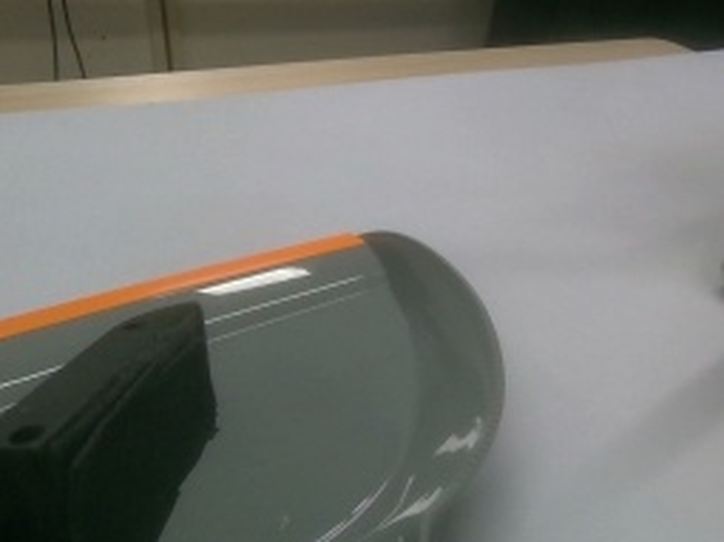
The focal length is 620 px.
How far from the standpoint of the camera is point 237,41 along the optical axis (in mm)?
1474

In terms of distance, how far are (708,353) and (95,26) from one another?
1360 millimetres

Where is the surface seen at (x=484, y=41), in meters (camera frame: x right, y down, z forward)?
(0.347, -0.647, 1.727)

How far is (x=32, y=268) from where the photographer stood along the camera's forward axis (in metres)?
0.25

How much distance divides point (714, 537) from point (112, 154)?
0.31 meters

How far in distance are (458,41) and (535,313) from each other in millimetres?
1602

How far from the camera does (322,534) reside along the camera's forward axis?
16.6 centimetres

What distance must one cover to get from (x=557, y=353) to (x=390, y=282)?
7.1 centimetres

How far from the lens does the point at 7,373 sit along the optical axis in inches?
7.87

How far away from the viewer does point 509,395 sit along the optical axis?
211 mm

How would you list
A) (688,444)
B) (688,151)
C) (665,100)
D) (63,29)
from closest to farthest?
(688,444) < (688,151) < (665,100) < (63,29)

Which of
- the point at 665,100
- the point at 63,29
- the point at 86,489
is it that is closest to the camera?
the point at 86,489

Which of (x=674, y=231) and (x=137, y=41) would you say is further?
(x=137, y=41)

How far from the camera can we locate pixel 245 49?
1.49 metres

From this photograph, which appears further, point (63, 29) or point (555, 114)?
point (63, 29)

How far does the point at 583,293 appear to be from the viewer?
261 mm

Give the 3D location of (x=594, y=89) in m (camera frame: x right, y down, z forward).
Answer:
(0.182, -0.142, 0.469)

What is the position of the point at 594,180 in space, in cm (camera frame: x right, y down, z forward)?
(13.5, -5.3, 34.7)

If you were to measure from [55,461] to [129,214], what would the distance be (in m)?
0.24

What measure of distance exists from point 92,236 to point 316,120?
15.7 cm

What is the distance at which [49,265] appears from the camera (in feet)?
0.82

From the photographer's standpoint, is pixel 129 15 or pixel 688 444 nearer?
pixel 688 444

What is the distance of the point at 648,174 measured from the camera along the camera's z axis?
1.182 ft
